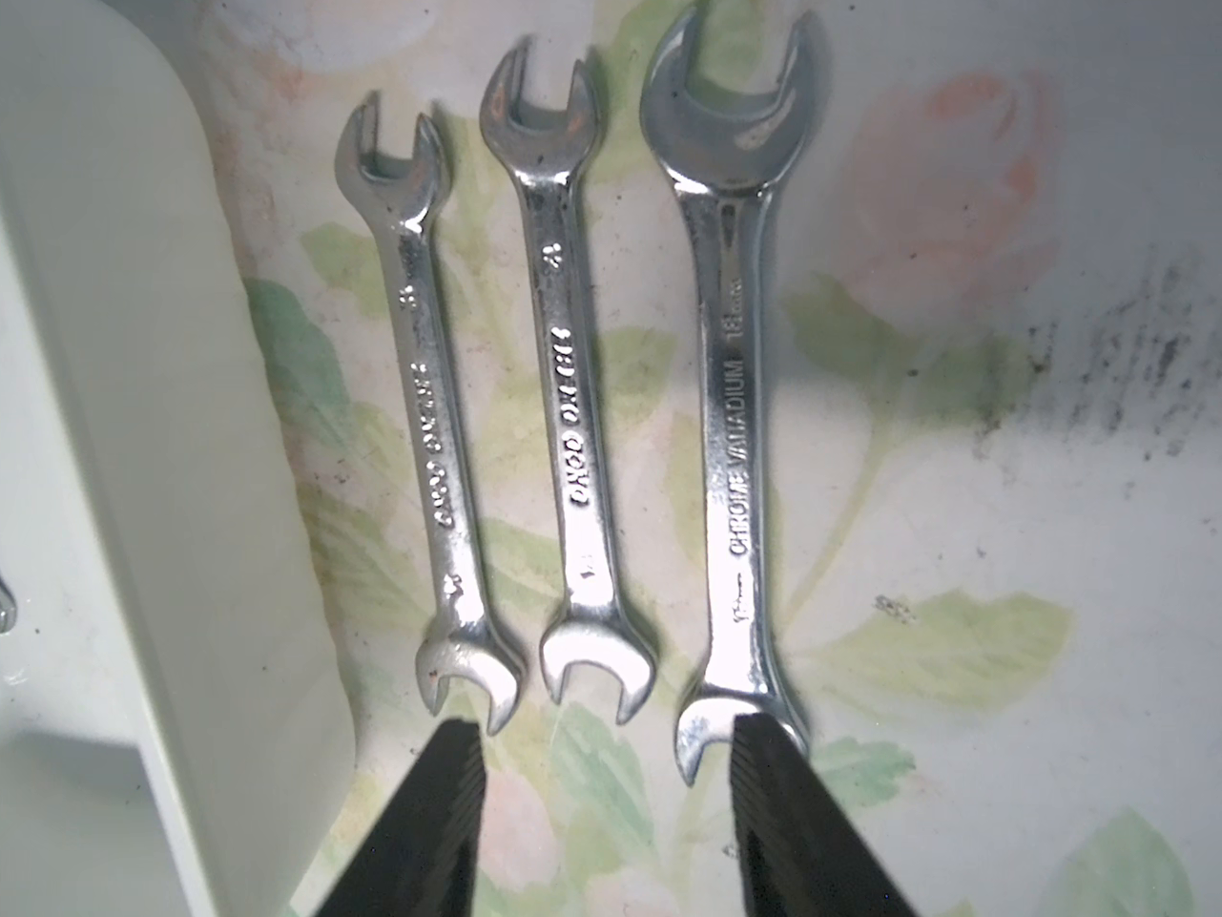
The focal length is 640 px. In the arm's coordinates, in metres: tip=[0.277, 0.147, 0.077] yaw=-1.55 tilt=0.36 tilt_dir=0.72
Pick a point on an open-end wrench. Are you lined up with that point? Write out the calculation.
Open-end wrench: pixel (724, 149)
Going straight down, the gripper lands at: (654, 537)
Gap right in the image ≈ 0.014 m
Gap up in the image ≈ 0.085 m
Image right, in the arm's axes = (cos(yaw), sin(yaw)) = (cos(-1.55), sin(-1.55)) = (0.021, -1.000)
Image up, in the arm's axes = (-sin(yaw), cos(yaw)) = (1.000, 0.021)
Move = gap right · image right + gap up · image up = 0.014 · (0.021, -1.000) + 0.085 · (1.000, 0.021) = (0.085, -0.012) m
Goal = tip + move = (0.277, 0.147) + (0.085, -0.012) = (0.362, 0.135) m
Distance to move = √(0.085² + (-0.012)²) = 0.086 m
Lined up (within 0.02 m)? 0.086 ≥ 0.02, so no
